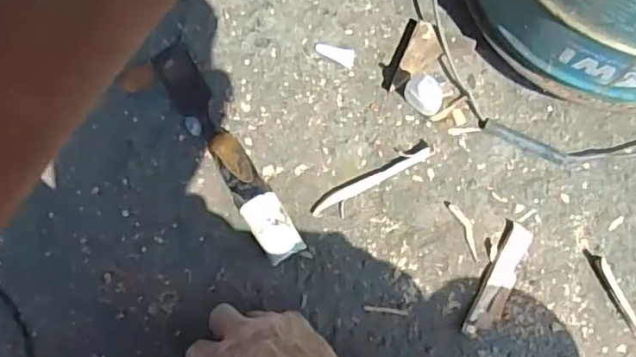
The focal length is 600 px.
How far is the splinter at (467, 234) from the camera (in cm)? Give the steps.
Edges: (447, 201), (478, 260)
Real span ~ 5.9 cm
Span in pixels = sqrt((478 - 447)**2 + (260 - 201)**2) = 67 px
Depth = focal length * real span / span in pixels = 600 * 5.9 / 67 = 52.8 cm
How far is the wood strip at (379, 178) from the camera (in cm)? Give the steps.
Edges: (310, 211), (431, 147)
Real span ~ 12.2 cm
Span in pixels = sqrt((431 - 310)**2 + (211 - 147)**2) = 137 px
Depth = focal length * real span / span in pixels = 600 * 12.2 / 137 = 53.4 cm
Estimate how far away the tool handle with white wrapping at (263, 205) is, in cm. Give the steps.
Edges: (214, 133), (290, 257)
Real span ~ 12.7 cm
Span in pixels = sqrt((290 - 214)**2 + (257 - 133)**2) = 145 px
Depth = focal length * real span / span in pixels = 600 * 12.7 / 145 = 52.6 cm
